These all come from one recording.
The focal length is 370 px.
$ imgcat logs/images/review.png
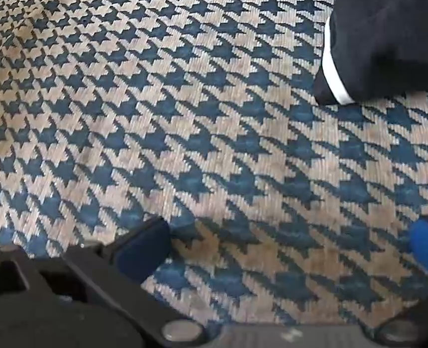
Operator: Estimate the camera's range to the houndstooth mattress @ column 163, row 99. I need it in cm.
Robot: 20.4
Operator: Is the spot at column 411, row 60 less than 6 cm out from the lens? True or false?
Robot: False
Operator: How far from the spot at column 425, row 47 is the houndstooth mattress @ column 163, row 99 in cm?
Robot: 13.9
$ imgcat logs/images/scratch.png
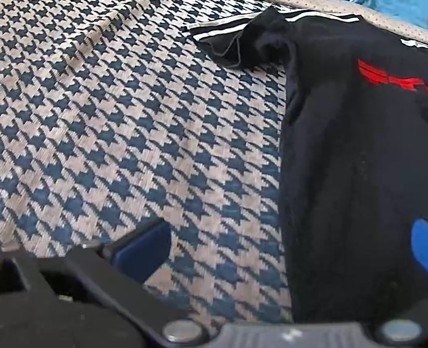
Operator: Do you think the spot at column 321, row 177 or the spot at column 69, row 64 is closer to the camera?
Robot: spot at column 321, row 177
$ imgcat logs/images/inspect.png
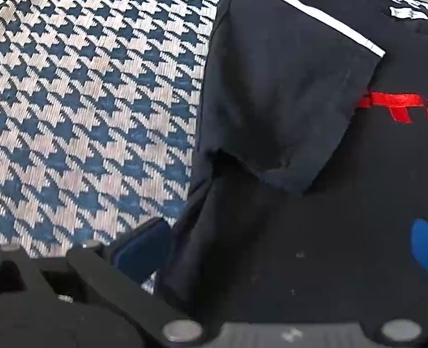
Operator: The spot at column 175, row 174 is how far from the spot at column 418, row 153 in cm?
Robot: 16.6
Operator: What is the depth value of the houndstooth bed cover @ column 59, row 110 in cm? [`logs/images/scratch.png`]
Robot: 27.2
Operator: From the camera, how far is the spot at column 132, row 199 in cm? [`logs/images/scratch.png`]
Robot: 23.0
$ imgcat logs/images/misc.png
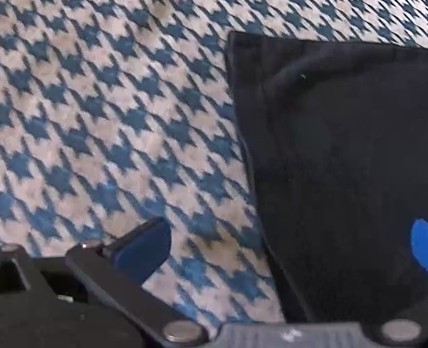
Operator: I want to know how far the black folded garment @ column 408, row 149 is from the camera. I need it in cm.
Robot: 20.1
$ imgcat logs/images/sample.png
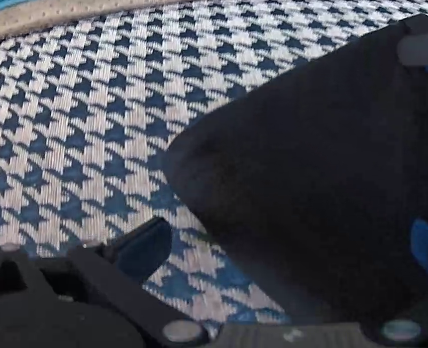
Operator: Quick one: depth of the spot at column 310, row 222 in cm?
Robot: 14.3
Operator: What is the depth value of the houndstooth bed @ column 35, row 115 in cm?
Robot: 21.6
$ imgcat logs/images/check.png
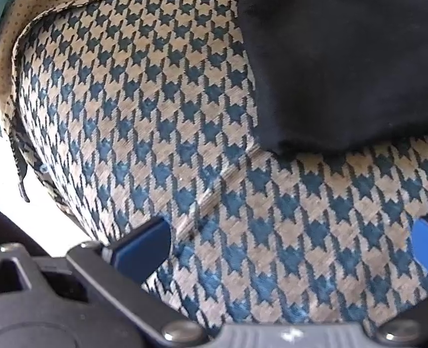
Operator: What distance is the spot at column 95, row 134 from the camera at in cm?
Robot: 26.8
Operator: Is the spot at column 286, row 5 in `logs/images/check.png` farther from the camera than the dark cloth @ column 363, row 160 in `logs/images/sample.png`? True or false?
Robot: True
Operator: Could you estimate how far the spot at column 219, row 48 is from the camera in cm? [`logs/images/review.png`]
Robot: 21.5
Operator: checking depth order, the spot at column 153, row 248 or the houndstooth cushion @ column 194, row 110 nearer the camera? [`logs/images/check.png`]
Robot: spot at column 153, row 248
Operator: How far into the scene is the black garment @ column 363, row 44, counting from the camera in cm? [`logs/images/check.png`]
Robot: 24.9
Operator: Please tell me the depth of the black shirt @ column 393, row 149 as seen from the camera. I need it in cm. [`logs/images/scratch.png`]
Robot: 29.3
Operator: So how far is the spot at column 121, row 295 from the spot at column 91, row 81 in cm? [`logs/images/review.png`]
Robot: 18.1
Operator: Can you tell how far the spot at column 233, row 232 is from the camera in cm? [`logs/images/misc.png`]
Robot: 17.6
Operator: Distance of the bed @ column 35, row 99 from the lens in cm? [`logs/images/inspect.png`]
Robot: 22.4
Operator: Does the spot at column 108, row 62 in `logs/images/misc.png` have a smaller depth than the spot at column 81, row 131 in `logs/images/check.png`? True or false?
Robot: True
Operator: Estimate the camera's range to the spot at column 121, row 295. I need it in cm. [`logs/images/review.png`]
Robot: 7.8
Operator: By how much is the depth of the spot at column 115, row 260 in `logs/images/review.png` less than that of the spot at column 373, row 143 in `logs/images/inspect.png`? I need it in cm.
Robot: 12.4
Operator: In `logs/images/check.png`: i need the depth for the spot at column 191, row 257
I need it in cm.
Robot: 21.9
